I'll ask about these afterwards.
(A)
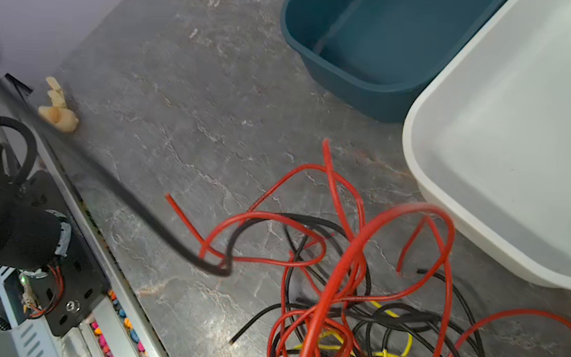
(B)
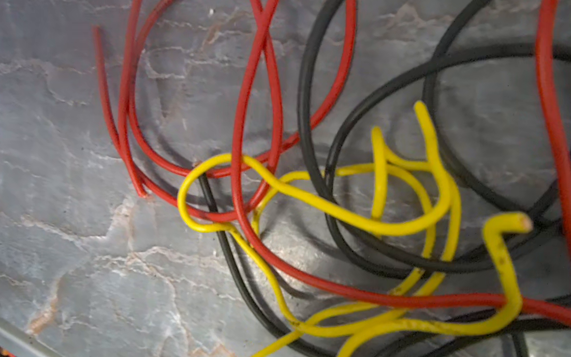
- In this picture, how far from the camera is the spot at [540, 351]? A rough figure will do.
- From the look of it, the spot at [540, 351] is 10 cm from the camera.
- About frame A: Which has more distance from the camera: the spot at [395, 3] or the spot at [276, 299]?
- Between the spot at [276, 299] and the spot at [395, 3], the object deeper in the scene is the spot at [395, 3].
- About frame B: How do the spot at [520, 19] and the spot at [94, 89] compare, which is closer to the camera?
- Of the spot at [520, 19] and the spot at [94, 89], the camera is closer to the spot at [520, 19].
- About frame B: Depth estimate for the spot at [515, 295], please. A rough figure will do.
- The distance from the camera to the spot at [515, 295] is 8 cm.
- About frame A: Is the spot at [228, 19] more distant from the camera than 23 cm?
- Yes.
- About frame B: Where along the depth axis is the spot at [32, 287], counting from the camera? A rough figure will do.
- Looking through the camera, the spot at [32, 287] is about 18 cm away.
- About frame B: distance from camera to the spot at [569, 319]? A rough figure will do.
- Looking through the camera, the spot at [569, 319] is about 8 cm away.
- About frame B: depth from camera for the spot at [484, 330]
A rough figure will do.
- Looking through the camera, the spot at [484, 330] is about 9 cm away.
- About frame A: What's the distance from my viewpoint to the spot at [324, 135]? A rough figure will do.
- The spot at [324, 135] is at a depth of 34 cm.
